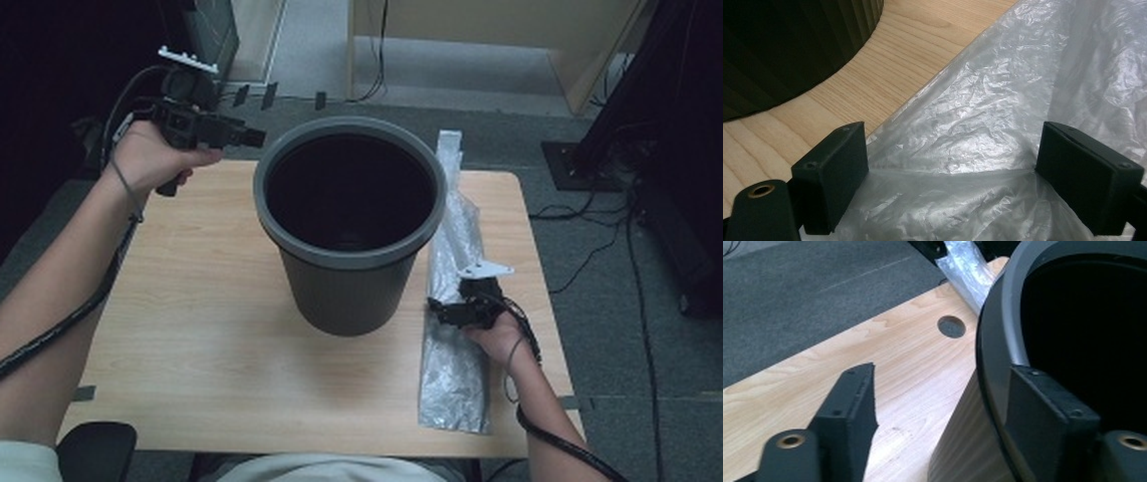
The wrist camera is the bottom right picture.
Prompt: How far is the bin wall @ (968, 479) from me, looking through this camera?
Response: Around 21.3 centimeters.

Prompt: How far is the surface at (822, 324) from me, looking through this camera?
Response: Around 125.3 centimeters.

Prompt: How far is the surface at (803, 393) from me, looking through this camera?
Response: Around 39.2 centimeters.

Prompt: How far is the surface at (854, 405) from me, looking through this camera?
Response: Around 7.8 centimeters.

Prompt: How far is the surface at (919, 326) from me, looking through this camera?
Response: Around 50.3 centimeters.

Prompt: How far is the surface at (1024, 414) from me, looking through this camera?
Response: Around 9.0 centimeters.

